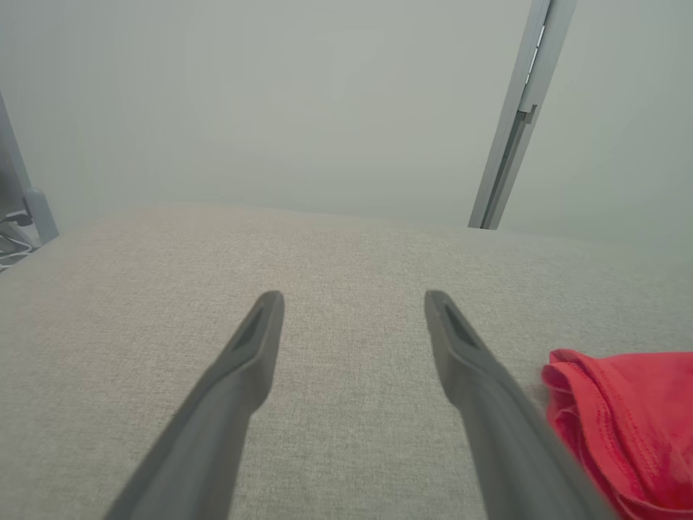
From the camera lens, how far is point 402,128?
2.272ft

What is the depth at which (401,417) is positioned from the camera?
0.201m

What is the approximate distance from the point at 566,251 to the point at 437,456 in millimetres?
337

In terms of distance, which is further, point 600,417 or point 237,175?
point 237,175

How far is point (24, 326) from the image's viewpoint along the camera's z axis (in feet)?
0.822

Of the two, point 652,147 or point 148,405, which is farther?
point 652,147

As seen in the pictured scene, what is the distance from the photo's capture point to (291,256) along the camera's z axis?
13.83 inches

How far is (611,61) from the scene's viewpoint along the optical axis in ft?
2.027

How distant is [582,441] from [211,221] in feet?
1.309

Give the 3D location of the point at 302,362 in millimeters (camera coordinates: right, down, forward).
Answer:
(-29, 68, 232)

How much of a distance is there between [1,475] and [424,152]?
28.01 inches

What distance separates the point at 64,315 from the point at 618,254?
568 mm

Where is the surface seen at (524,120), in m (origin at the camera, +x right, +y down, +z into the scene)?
(0.351, -0.274, 0.690)

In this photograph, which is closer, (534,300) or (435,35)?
(534,300)

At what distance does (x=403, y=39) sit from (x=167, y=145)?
50.3cm

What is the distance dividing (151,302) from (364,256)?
19.4cm

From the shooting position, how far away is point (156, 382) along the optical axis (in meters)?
0.212

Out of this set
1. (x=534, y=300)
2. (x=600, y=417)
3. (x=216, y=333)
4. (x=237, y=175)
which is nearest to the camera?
(x=600, y=417)

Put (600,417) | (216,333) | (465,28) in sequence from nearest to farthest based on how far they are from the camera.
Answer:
1. (600,417)
2. (216,333)
3. (465,28)

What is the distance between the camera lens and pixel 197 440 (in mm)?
60

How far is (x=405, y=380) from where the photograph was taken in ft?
0.730

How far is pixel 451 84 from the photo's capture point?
65.3 cm

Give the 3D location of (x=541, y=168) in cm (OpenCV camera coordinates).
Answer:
(40.5, -18.9, 72.1)
